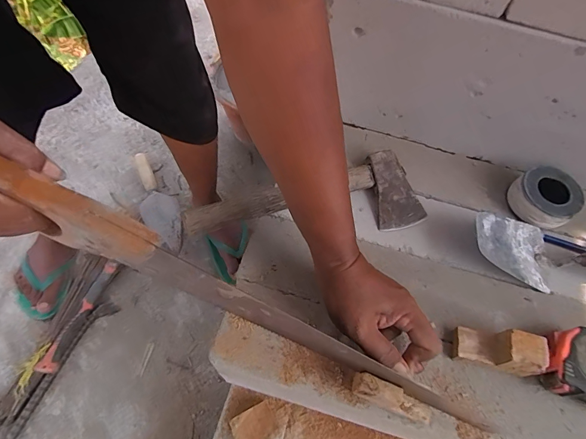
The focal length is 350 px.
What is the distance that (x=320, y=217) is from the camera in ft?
1.08

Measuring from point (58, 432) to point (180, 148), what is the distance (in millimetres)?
586

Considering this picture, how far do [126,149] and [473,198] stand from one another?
0.91m

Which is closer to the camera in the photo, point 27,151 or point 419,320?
point 27,151

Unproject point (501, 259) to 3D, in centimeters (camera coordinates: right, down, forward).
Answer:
(25.5, 4.9, 42.3)

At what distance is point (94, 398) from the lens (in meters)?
0.71

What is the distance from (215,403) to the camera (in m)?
0.71

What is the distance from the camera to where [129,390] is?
0.72 metres

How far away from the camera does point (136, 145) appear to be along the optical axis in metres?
1.03

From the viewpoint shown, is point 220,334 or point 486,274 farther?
point 486,274

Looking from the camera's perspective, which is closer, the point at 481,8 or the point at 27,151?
the point at 27,151

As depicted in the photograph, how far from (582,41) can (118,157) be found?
102.5cm

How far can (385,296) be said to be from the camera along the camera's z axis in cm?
33.9

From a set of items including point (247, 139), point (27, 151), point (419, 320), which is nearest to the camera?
point (27, 151)

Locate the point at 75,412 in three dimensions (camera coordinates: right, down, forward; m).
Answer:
(-0.421, 0.375, 0.695)

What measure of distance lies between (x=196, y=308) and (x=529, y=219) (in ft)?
2.20

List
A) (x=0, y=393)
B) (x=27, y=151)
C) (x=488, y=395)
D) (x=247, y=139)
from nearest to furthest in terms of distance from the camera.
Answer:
(x=27, y=151) < (x=488, y=395) < (x=0, y=393) < (x=247, y=139)

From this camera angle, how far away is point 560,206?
466mm

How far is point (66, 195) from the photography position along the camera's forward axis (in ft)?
0.87

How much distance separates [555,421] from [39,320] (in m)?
0.91

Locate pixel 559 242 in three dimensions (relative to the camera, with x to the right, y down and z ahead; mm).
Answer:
(376, 32, 485)

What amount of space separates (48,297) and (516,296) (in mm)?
875

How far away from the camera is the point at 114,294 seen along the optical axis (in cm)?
81.1
